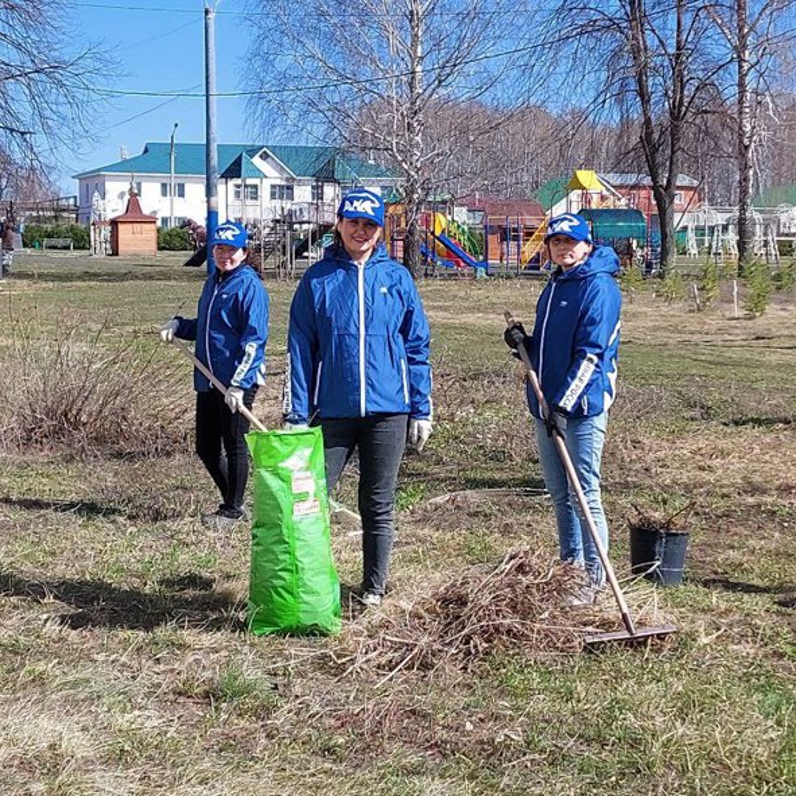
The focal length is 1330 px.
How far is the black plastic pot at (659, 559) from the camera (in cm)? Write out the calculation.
Edges: (660, 528), (660, 585)
True span ≈ 25.9 cm
Span in pixels = 585 - 528 = 57 px
Distance = focal length · true span / span in pixels = 1330 · 25.9 / 57 = 604.3 cm
